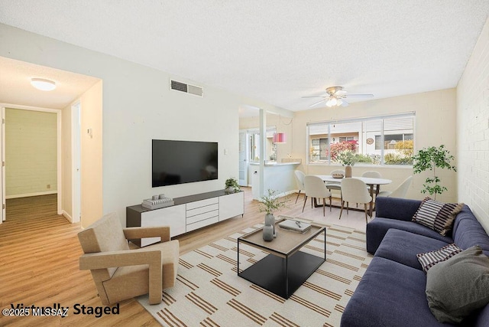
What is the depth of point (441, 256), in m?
1.854
